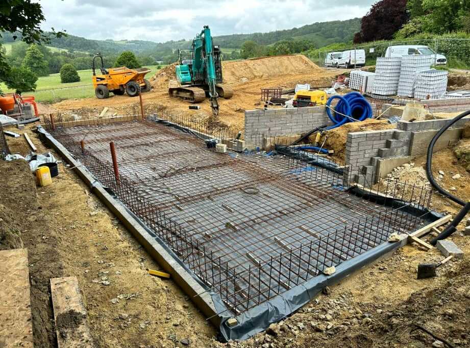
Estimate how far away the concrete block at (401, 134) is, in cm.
685.2
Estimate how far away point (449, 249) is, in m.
4.52
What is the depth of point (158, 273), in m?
4.24
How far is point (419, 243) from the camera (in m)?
4.77
